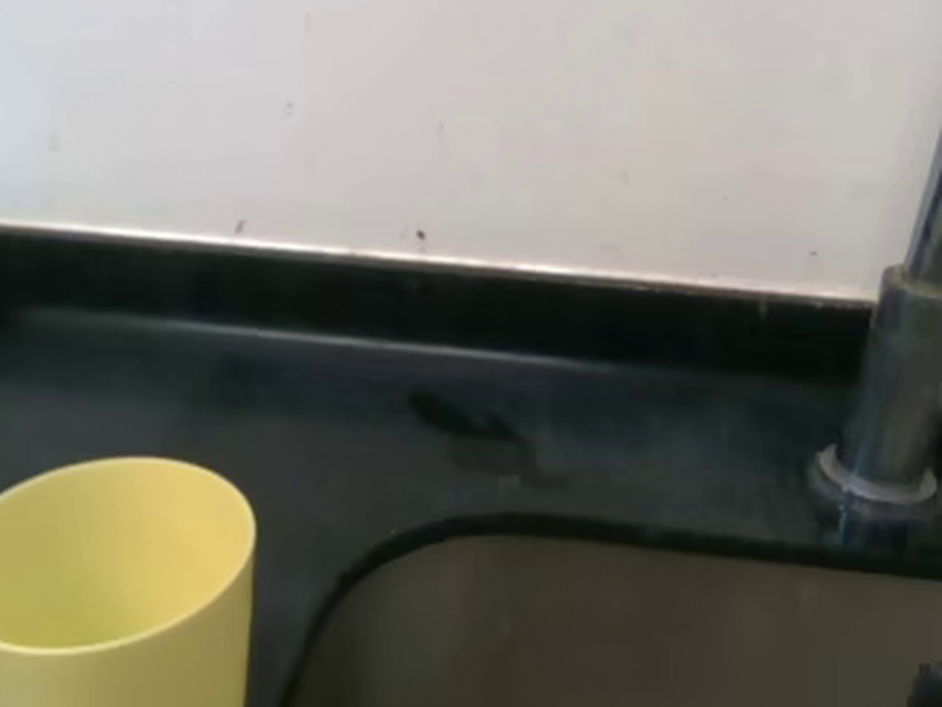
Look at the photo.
Operator: Suppose the image is rotated so its right edge becomes the top edge. Would the tap seen at <937, 372> be below or above the yellow cup seen at <91, 575>?
(A) above
(B) below
Robot: A
Operator: Suppose a detector swapped the horizontal pixel positions of the yellow cup seen at <91, 575> and the tap seen at <937, 372>, with x growing rightward. Would the x-value it gives the tap seen at <937, 372> be too large or too small?
(A) too large
(B) too small
Robot: B
Operator: With y measured upward from the image's bottom edge, which of the yellow cup seen at <91, 575> or the tap seen at <937, 372> comes first when sorting by y ascending?
(A) the tap
(B) the yellow cup
Robot: B
